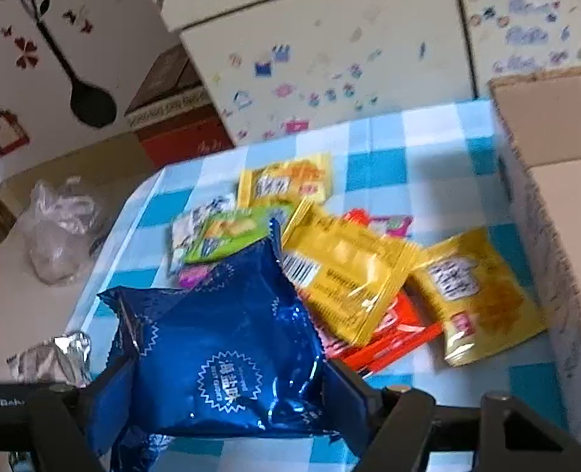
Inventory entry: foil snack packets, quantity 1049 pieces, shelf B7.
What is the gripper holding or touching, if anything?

The gripper is holding a shiny dark-blue foil packet.

The crinkly dark-blue foil snack pouch at (228,337) — depth? Answer in centimetres.

13.2

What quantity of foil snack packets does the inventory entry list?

The entry lists 1049 pieces.

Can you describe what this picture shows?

A dark gripper holds a shiny blue packet in front of a pile of yellow, red and green packets on a blue-and-white checked surface, with an open cardboard box on the right.

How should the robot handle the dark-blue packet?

Grip it gently but securely, so the thin foil doesn't tear or slip and the contents aren't crushed.

